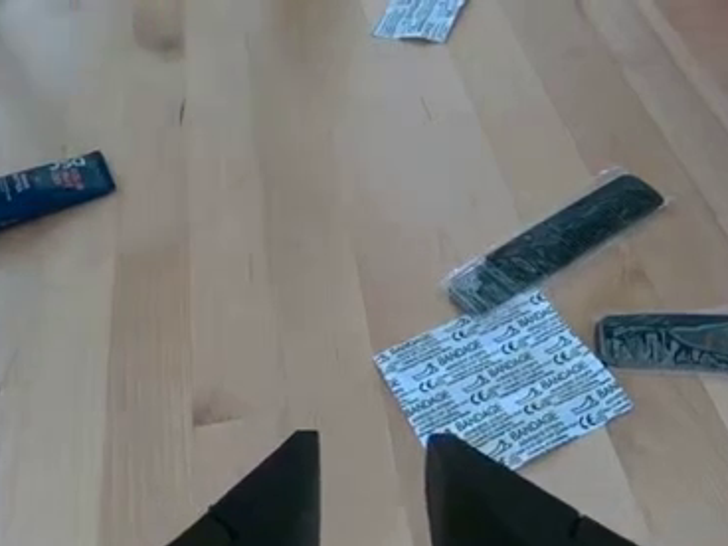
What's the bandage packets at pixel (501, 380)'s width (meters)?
0.091

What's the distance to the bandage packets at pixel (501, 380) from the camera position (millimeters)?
301

